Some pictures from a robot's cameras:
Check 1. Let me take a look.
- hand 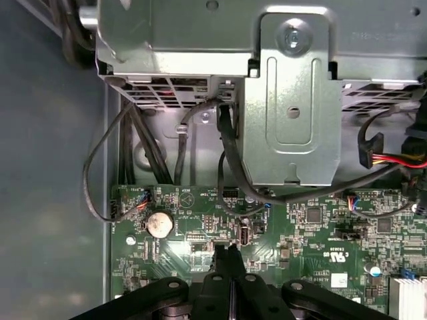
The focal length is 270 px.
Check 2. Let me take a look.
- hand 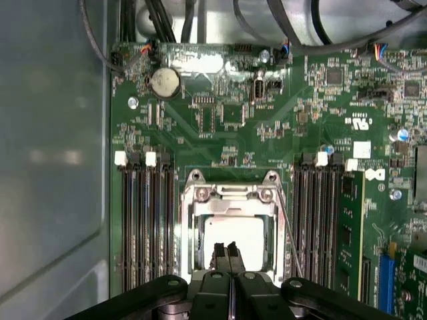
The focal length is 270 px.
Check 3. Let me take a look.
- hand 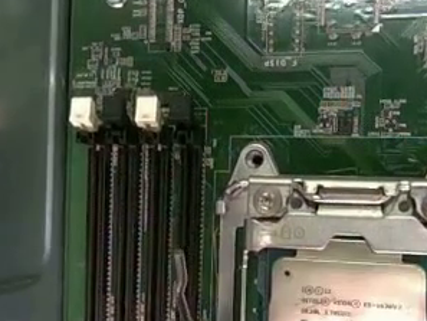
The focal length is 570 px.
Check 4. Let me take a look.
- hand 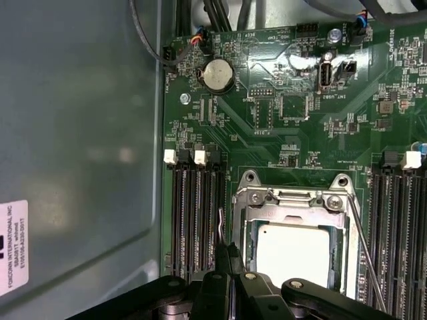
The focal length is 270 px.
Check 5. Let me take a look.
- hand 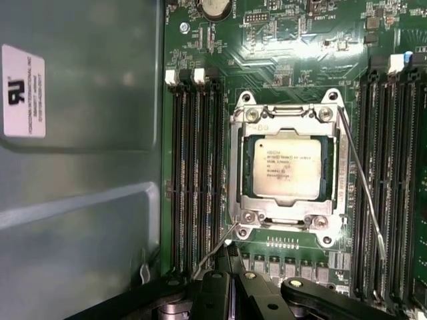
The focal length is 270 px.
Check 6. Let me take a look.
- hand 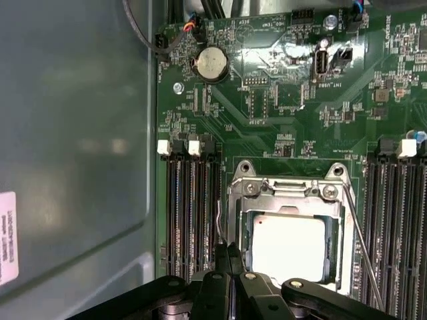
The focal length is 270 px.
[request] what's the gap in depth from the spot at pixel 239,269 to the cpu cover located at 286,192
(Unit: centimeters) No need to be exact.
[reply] 3 centimetres.
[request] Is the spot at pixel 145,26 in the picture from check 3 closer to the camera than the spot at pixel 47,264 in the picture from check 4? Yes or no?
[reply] No.
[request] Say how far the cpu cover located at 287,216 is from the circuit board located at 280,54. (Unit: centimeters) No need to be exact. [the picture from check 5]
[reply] 11 centimetres.
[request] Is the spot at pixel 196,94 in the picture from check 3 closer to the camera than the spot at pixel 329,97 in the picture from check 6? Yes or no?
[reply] No.
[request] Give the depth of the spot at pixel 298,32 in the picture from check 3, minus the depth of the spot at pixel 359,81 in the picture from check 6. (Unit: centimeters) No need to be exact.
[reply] 2 centimetres.
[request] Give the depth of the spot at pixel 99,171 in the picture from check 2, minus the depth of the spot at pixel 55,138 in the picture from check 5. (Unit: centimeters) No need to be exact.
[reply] 7 centimetres.
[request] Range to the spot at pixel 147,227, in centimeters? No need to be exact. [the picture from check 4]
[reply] 18 centimetres.
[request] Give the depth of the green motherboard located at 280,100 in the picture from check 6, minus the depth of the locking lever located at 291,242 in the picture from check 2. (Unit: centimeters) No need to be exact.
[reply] -3 centimetres.
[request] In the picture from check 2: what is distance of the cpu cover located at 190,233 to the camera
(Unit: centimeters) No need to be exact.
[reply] 19 centimetres.
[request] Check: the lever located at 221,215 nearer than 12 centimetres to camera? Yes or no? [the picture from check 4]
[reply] No.
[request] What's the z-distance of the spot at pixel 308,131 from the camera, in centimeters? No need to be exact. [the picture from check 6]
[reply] 16 centimetres.
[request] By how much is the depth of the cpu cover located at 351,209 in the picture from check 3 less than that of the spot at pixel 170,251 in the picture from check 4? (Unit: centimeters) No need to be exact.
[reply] 3 centimetres.
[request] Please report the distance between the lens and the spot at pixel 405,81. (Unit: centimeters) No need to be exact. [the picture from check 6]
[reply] 15 centimetres.
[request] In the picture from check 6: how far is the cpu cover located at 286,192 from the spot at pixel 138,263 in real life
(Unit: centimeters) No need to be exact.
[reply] 11 centimetres.
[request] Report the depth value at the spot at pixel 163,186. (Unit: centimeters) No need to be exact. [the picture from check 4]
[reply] 19 centimetres.
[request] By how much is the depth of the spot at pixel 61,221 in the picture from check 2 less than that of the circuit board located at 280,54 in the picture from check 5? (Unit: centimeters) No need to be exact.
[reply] 4 centimetres.
